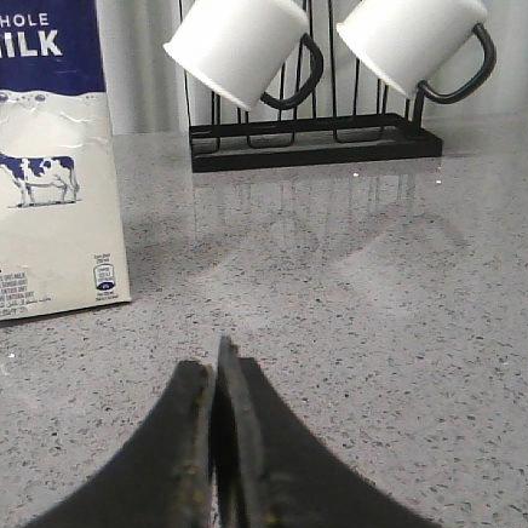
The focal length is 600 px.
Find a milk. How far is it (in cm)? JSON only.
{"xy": [22, 93], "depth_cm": 26.4}
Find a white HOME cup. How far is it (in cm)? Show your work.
Position in the image: (234, 45)
Opposite edges: (170, 55), (321, 55)
Size in pixels = 321 − 170 = 151 px
Actual size ≈ 12.5 cm
Distance from the camera = focal length × actual size ÷ size in pixels = 600 × 12.5 ÷ 151 = 49.7 cm
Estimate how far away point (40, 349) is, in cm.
28.5
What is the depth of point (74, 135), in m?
0.273
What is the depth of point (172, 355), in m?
0.276
